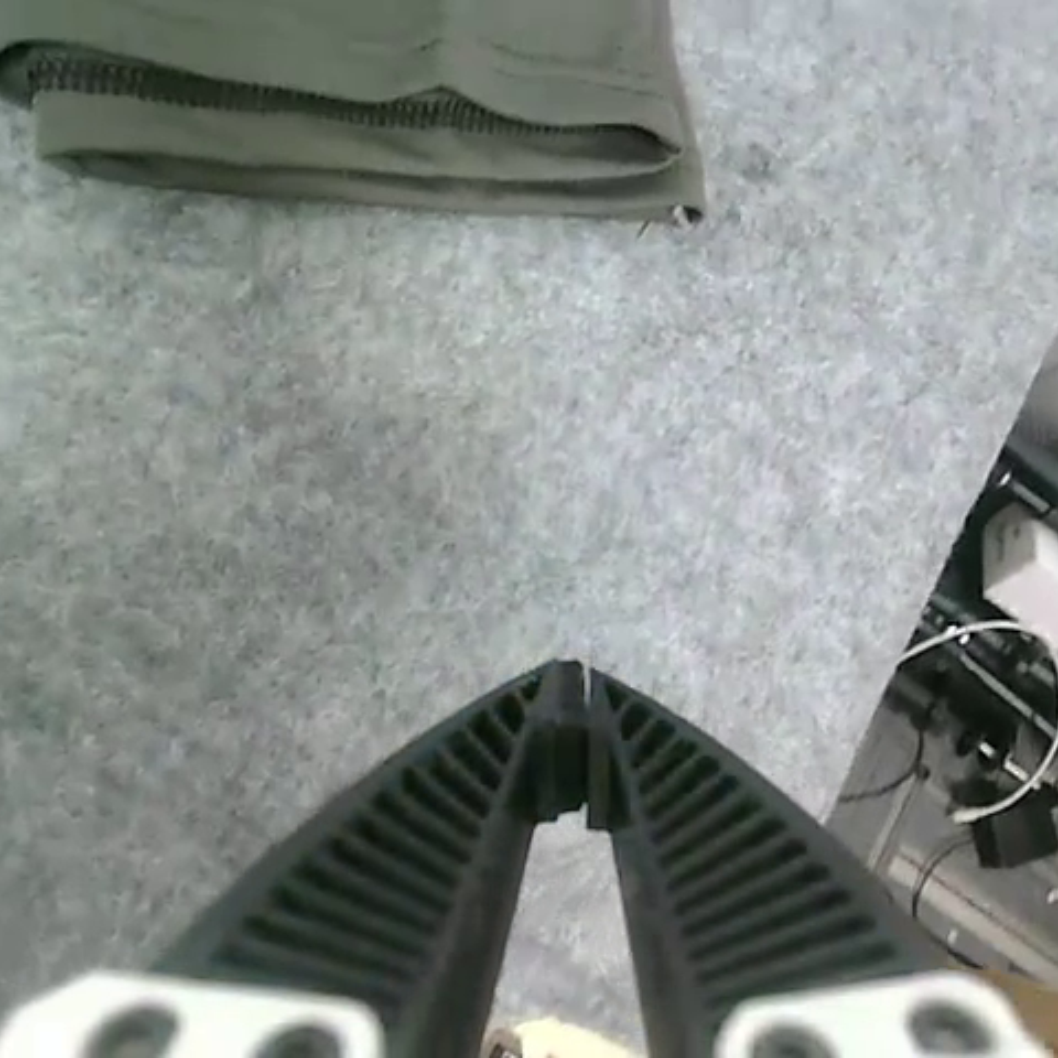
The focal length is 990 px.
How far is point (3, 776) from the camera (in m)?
0.182
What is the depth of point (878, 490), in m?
0.246
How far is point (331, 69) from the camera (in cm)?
20.7
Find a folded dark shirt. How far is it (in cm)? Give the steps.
Location: (347, 91)
Opposite edges: (31, 113), (688, 113)
Apparent size = 688 - 31 = 657 px
Actual size: about 14.0 cm
Depth = focal length * actual size / apparent size = 990 * 14.0 / 657 = 21.1 cm
